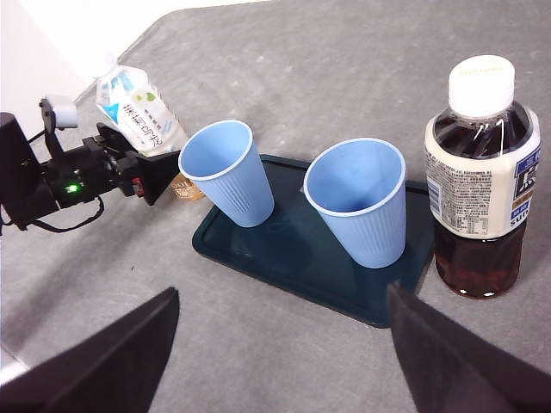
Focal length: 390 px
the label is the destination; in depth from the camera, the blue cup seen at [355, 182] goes closer
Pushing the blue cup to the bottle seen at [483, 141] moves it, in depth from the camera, closer
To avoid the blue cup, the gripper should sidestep left.
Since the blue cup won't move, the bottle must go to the left in the image to meet it.
